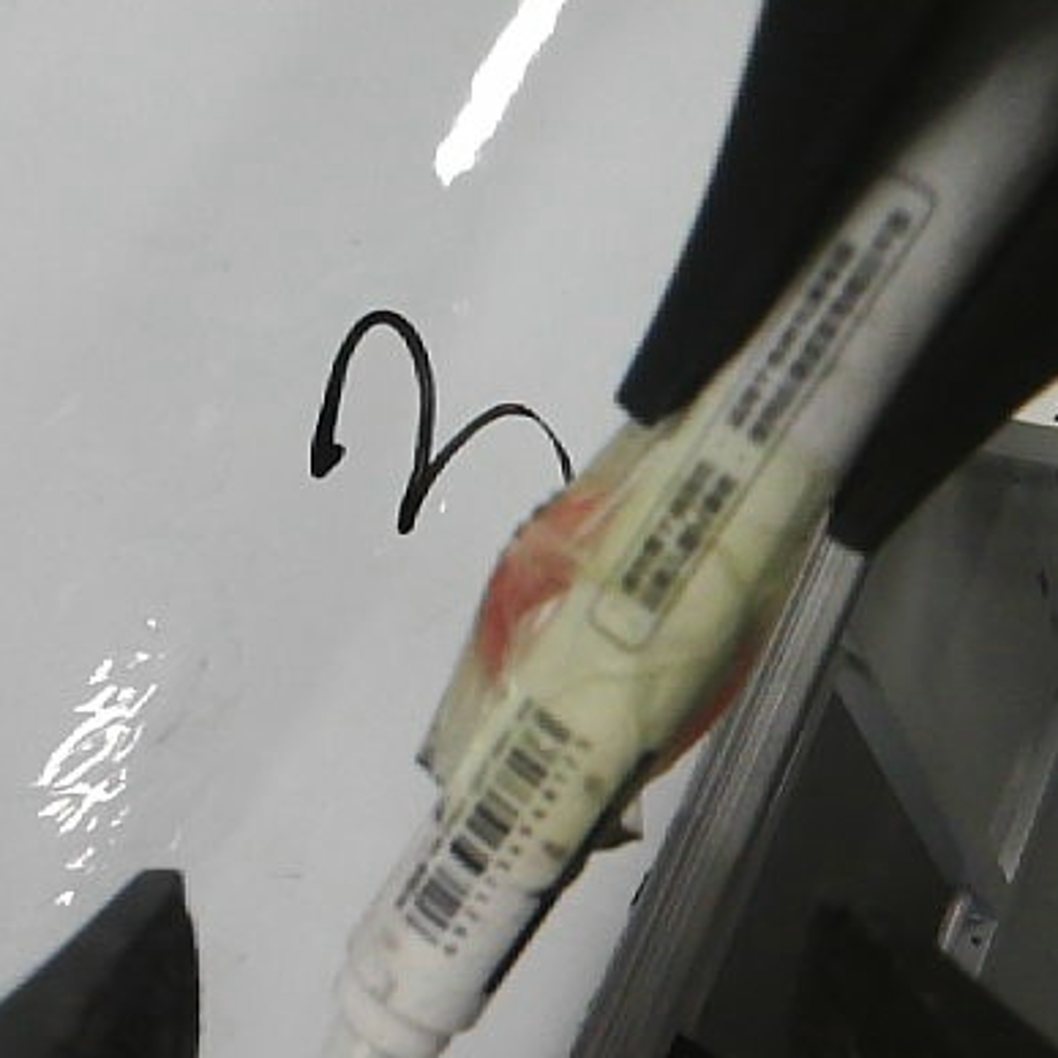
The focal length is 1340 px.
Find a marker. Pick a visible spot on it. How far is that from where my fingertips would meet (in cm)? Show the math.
Where the fingertips would meet: at (493, 971), depth ≈ 11.6 cm
Marker: at (639, 587), depth ≈ 11.8 cm
Forward = object depth - fingertip depth = 11.8 - 11.6 = 0.2 cm
Right of the fingertips ≈ 1.3 cm
Down from the fingertips ≈ -3.3 cm
Total distance = sqrt(forward^2 + right^2 + down^2) = sqrt(0.2^2 + 1.3^2 + (-3.3)^2) = 3.6 cm
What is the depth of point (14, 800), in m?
0.263
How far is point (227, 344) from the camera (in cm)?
29.2
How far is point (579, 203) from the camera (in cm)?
33.2
